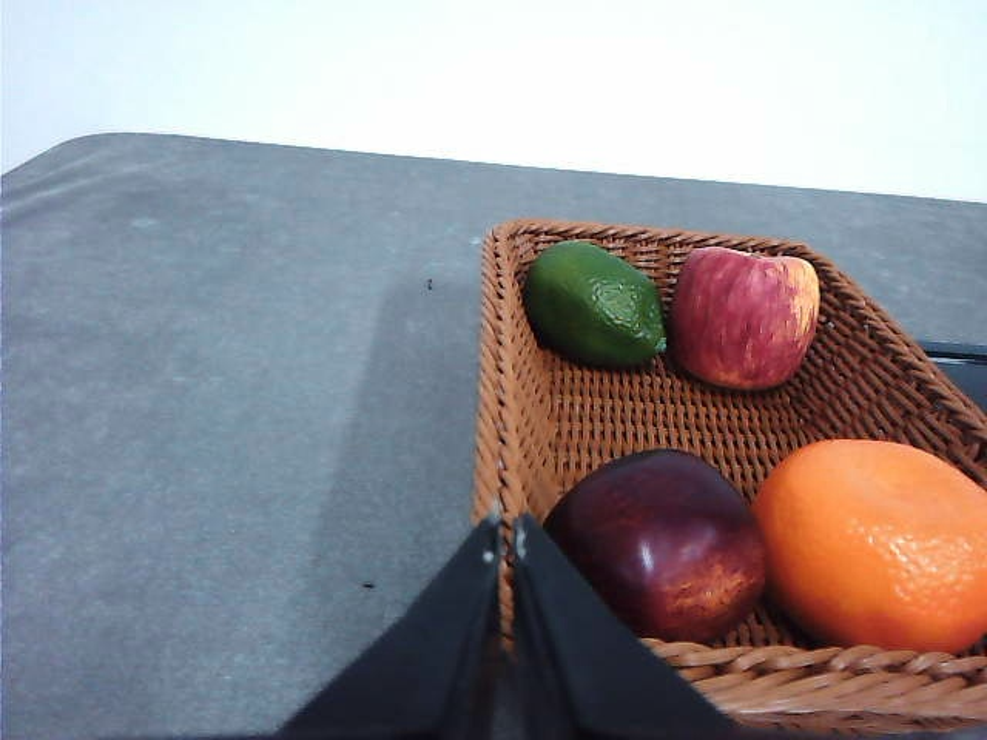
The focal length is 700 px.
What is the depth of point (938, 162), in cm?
73.2
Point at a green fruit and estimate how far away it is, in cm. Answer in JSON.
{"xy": [594, 309], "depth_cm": 34.6}
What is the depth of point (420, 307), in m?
0.438
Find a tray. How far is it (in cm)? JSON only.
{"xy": [557, 417], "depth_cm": 33.4}
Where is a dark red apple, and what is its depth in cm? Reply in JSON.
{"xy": [653, 528], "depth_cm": 20.0}
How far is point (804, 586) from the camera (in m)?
0.215
